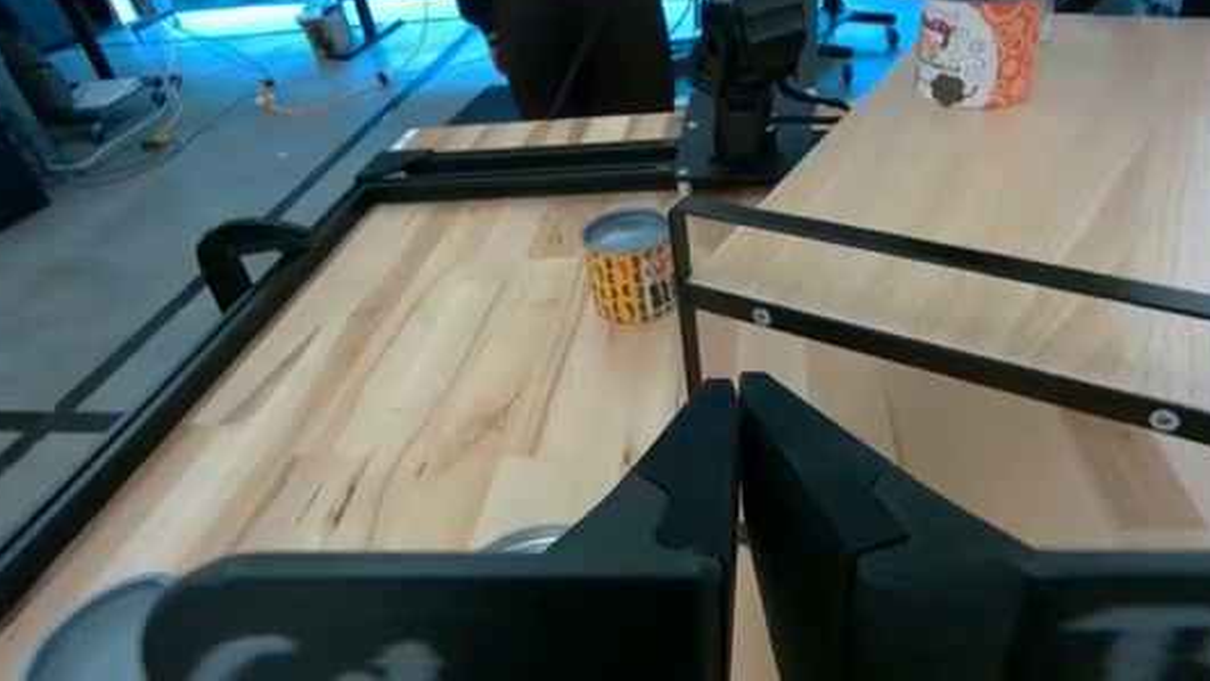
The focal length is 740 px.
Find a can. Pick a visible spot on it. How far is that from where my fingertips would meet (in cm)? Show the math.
Where the fingertips would meet: at (732, 407), depth: about 11.0 cm
Can: at (627, 235), depth: about 50.3 cm
Forward = object depth - fingertip depth = 50.3 - 11.0 = 39.3 cm
Right of the fingertips: about -3.4 cm
Down from the fingertips: about -4.8 cm
Distance = sqrt(forward^2 + right^2 + down^2) = sqrt(39.3^2 + (-3.4)^2 + (-4.8)^2) = 39.7 cm
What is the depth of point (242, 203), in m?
2.59
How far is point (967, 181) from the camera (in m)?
0.33
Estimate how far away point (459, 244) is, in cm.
62.6
